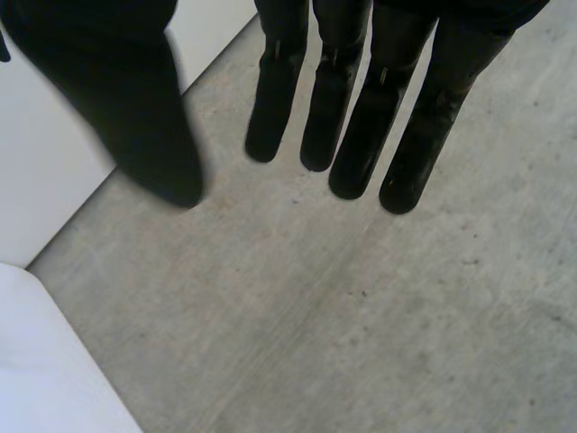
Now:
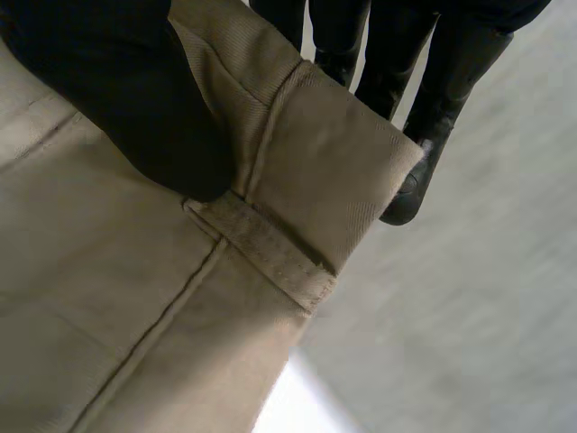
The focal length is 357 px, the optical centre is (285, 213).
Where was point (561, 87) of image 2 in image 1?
[459, 282]
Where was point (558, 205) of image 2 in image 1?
[491, 392]
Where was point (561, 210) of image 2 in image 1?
[495, 397]
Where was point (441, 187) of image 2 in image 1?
[385, 385]
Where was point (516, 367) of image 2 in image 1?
out of view
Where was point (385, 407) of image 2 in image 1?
out of view
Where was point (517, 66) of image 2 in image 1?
[420, 267]
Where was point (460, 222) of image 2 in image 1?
[410, 420]
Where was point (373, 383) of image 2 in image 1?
out of view
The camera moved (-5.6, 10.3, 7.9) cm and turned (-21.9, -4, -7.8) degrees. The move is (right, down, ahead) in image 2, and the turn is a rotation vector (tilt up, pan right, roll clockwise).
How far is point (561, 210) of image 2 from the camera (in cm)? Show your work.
Same point in image 1: (495, 397)
Lens distortion: small
Without the rotation = (495, 397) rotated by (21.9, 4, 7.8) degrees = (485, 276)
Shift in x = 485 - 561 = -76 px
Pixels from centre = 485 - 285 = 200 px
Depth = (focal length × move right - pixels from centre × move ahead) / shift = (357 × (-5.6) - 200 × 7.9) / (-76) = (-1999.2 - 1580) / (-76) = -3579.2 / (-76) = 47.1 cm
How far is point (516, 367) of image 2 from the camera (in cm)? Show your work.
Same point in image 1: out of view, so can't triangulate
Estimated depth ≈ 46.8 cm
